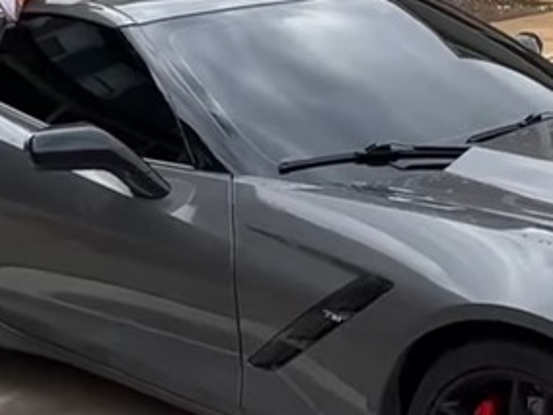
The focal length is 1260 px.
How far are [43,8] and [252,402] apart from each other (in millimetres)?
1540

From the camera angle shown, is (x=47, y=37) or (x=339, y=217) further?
(x=47, y=37)

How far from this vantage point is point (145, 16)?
382cm

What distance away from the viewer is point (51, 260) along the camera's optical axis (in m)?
3.82

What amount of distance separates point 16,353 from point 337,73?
1.79 metres

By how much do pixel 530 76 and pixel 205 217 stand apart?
1330 mm

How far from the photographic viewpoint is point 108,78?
3811mm

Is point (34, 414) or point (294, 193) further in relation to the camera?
point (34, 414)

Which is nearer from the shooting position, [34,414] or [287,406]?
[287,406]

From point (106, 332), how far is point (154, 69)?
0.77 metres

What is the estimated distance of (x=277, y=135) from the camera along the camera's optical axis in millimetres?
3470

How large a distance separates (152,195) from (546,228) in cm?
114

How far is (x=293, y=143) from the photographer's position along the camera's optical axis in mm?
3448

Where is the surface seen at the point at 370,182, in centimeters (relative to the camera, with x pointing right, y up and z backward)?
(25, 7, -327)

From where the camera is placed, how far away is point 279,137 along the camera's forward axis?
11.4ft

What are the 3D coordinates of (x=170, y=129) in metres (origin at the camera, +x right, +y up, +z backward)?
(-0.29, 0.22, -3.57)

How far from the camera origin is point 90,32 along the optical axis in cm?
391

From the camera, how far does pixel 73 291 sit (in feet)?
12.4

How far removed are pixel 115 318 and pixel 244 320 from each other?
0.56m

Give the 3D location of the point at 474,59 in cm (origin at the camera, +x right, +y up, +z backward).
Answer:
(63, 47, -401)

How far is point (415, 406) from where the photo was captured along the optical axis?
290cm
